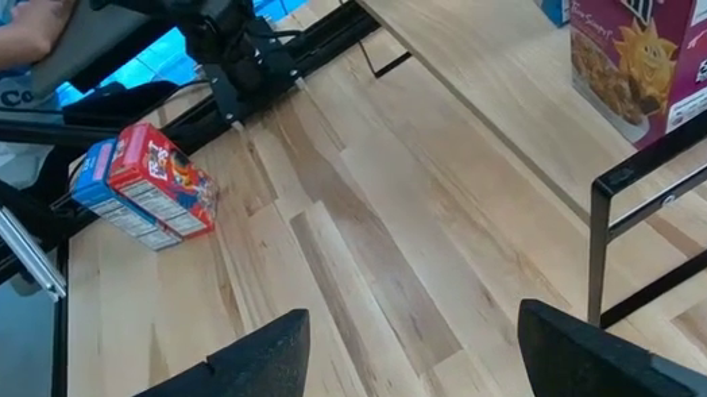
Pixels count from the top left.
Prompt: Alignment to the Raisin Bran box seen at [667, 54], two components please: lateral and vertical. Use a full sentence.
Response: Aligning the claw with the Raisin Bran box seen at [667, 54] in the tool frame takes 100 millimetres right and 65 millimetres up.

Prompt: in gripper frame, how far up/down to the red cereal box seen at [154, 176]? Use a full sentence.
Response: The up/down move of the end effector in its own frame that lines it up with the red cereal box seen at [154, 176] is 41 millimetres down.

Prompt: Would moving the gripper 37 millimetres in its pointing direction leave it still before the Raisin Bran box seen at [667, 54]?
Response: yes

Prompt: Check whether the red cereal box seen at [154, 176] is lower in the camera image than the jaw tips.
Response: No.

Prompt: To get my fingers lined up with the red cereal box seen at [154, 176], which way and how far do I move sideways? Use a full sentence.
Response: The side offset from the fingertips to the red cereal box seen at [154, 176] works out to 244 millimetres left.

